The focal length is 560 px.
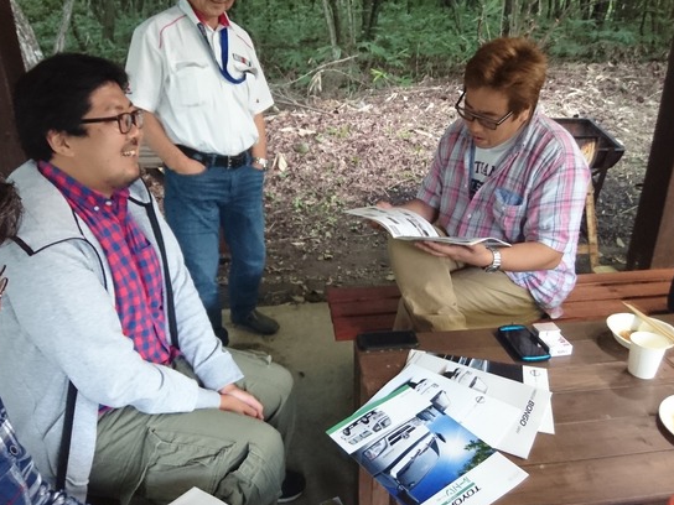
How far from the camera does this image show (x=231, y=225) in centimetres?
266

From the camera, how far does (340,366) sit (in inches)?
108

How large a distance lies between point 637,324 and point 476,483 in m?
0.78

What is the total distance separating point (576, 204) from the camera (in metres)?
1.94

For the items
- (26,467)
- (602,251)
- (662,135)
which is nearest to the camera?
(26,467)

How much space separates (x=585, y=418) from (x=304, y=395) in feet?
4.68

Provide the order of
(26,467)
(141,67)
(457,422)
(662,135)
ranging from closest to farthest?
(26,467) → (457,422) → (141,67) → (662,135)

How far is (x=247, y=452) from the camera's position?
4.94 feet

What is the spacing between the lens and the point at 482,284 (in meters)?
2.11

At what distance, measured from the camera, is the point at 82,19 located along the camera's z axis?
2745mm

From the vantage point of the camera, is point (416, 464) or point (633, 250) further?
point (633, 250)

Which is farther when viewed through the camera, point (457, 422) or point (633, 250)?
point (633, 250)

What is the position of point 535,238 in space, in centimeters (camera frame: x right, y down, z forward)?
(71, -5, 201)

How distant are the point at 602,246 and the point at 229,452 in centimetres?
291

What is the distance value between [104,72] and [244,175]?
1.04 metres

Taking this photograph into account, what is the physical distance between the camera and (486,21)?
303 centimetres

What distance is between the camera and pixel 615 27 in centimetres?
315

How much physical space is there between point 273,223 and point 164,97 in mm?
1187

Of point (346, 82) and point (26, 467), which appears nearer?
point (26, 467)

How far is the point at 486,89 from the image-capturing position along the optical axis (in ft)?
6.23

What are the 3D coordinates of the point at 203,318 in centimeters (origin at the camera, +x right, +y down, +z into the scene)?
(-44, 22, 181)

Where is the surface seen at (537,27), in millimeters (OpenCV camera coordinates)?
(1093, -1230, 3093)

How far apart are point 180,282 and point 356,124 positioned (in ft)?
5.87
